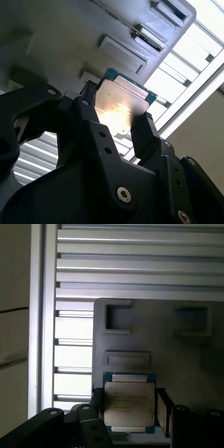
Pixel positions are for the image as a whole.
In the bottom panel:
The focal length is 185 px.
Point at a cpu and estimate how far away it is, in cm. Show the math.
Pixel: (129, 405)
Edges: (129, 432), (129, 373)
Size in the image = 432 − 373 = 59 px
Physical size ≈ 4.8 cm
Depth = focal length × physical size ÷ size in the image = 185 × 4.8 ÷ 59 = 15.1 cm
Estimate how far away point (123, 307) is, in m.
0.235
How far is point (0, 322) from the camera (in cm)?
108.1
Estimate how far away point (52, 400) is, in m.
0.261
